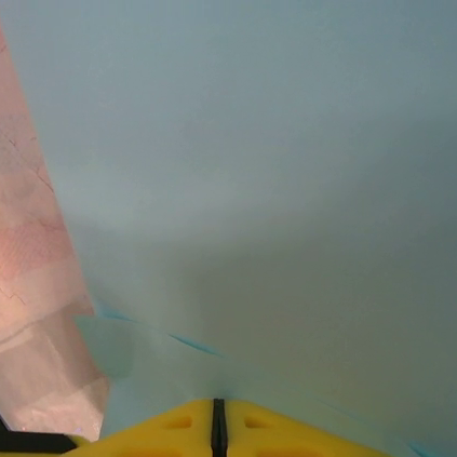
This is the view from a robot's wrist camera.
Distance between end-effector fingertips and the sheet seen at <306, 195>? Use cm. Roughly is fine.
6 centimeters.
